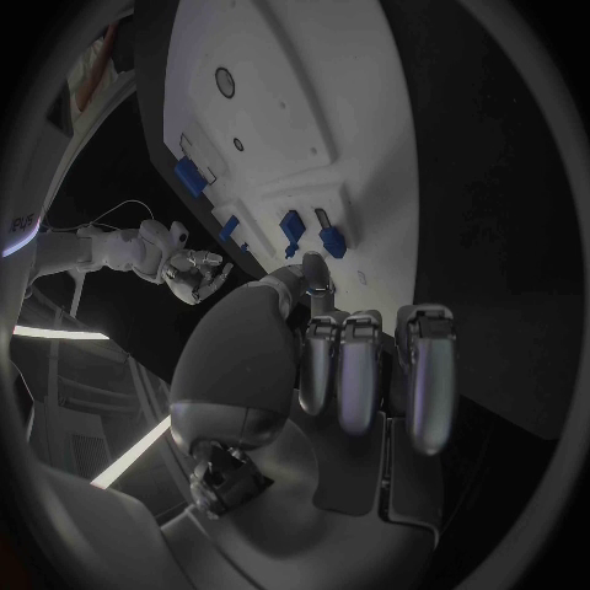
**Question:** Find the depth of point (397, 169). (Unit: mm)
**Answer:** approximately 75 millimeters

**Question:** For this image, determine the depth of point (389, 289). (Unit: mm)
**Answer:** approximately 164 millimeters

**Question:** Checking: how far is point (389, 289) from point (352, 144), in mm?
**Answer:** approximately 125 millimeters

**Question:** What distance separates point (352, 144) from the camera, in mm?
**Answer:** approximately 82 millimeters

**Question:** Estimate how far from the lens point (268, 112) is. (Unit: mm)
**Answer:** approximately 85 millimeters

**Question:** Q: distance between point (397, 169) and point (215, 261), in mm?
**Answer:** approximately 310 millimeters

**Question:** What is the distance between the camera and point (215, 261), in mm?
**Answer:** approximately 298 millimeters

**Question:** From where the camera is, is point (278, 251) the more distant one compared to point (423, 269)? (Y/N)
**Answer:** Y

